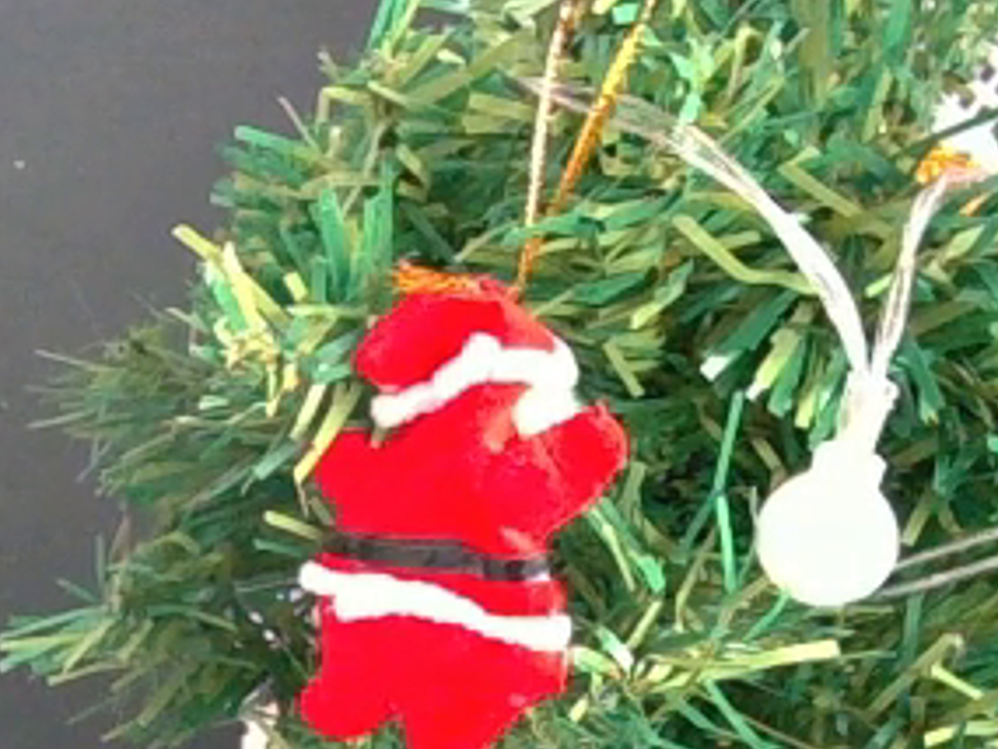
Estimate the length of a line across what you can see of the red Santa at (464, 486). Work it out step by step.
True span: about 5.0 cm
Edge pixels: (402, 721), (513, 302)
Apparent span = sqrt((513 - 402)^2 + (721 - 302)^2) = 433 px
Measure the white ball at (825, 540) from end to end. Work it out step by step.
True span: about 1.5 cm
Edge pixels: (777, 585), (880, 490)
Apparent span = sqrt((880 - 777)^2 + (585 - 490)^2) = 140 px
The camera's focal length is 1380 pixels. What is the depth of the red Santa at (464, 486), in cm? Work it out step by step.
Depth = focal length * true span / apparent span = 1380 * 5.0 / 433 = 15.9 cm
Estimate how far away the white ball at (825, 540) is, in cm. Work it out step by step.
Depth = focal length * true span / apparent span = 1380 * 1.5 / 140 = 14.8 cm
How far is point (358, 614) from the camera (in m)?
0.161
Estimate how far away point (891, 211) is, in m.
0.167
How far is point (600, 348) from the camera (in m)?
0.193
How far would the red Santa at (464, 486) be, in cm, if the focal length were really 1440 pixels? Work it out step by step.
Depth = focal length * true span / apparent span = 1440 * 5.0 / 433 = 16.6 cm
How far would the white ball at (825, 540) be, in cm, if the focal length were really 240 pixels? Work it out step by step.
Depth = focal length * true span / apparent span = 240 * 1.5 / 140 = 2.6 cm
